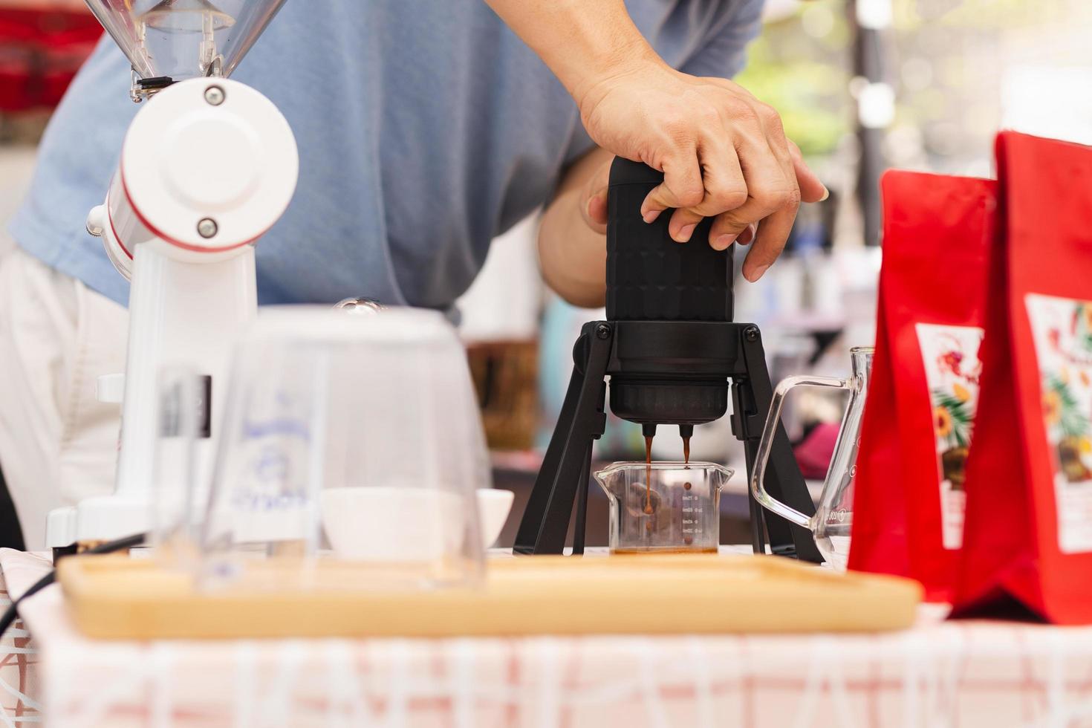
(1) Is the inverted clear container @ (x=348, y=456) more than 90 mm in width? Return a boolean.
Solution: True
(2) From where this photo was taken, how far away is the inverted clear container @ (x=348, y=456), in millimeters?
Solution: Roughly 767 mm.
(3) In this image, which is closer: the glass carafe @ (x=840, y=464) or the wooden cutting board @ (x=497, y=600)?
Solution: The wooden cutting board.
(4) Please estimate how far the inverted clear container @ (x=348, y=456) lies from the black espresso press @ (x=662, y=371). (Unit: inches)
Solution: About 11.9 in.
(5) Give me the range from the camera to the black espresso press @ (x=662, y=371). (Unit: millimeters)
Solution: 1023 mm, roughly.
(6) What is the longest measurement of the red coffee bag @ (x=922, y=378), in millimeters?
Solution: Probably 210 mm.
